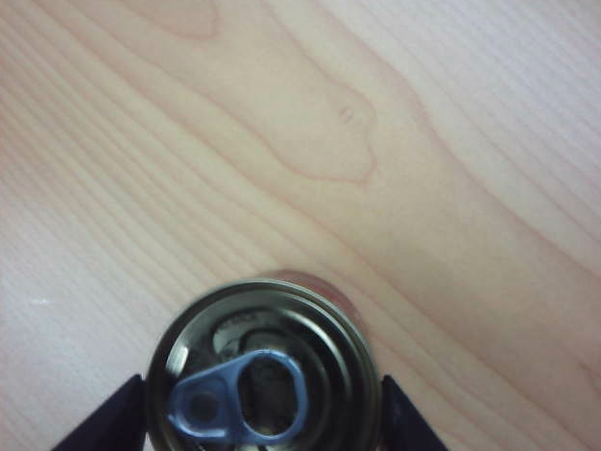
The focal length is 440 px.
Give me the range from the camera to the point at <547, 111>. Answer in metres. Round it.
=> 0.13 m
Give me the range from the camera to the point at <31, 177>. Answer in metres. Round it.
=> 0.15 m
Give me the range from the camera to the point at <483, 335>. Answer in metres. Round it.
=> 0.13 m
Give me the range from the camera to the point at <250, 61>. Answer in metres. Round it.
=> 0.14 m
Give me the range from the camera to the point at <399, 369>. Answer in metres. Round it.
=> 0.14 m
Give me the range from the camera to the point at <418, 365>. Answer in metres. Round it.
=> 0.14 m
